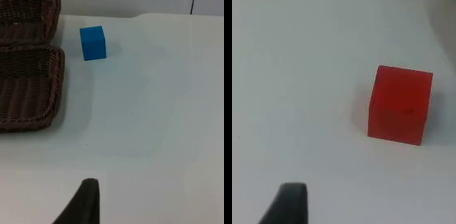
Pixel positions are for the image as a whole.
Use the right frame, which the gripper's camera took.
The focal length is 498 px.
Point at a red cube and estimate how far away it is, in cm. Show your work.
Pixel: (400, 103)
Endpoints: (393, 141), (405, 68)
Size in pixels = √((405 − 393)² + (141 − 68)²) = 74 px
Real size ≈ 6.7 cm
Distance from the camera = focal length × real size ÷ size in pixels = 498 × 6.7 ÷ 74 = 45.1 cm
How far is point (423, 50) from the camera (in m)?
0.527
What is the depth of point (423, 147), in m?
0.452
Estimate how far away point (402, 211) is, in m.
0.414
